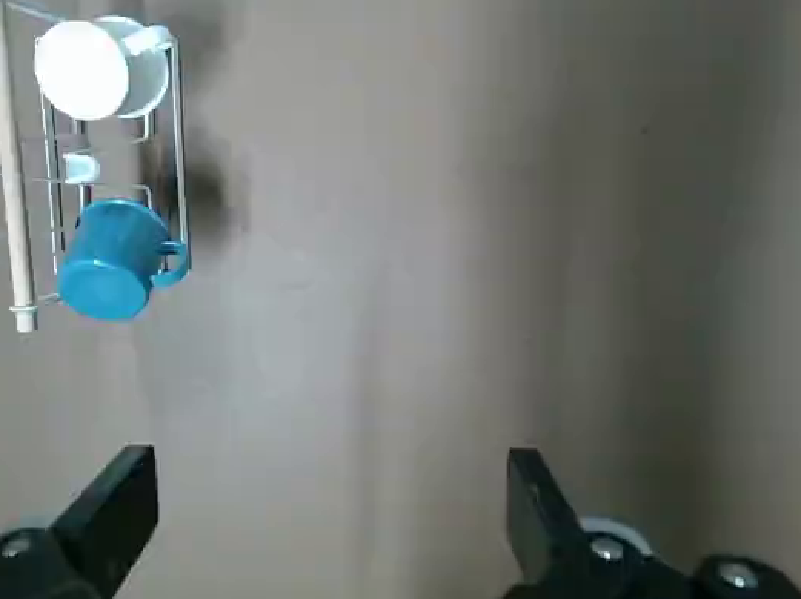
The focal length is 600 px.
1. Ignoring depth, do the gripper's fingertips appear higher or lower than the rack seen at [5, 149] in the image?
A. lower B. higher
A. lower
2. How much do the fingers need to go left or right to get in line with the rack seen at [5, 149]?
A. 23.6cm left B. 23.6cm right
A. 23.6cm left
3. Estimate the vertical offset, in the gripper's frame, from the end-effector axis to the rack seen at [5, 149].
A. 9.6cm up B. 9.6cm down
A. 9.6cm up
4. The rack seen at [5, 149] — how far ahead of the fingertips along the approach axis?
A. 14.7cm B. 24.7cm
B. 24.7cm
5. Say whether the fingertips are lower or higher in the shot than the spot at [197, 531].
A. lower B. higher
B. higher
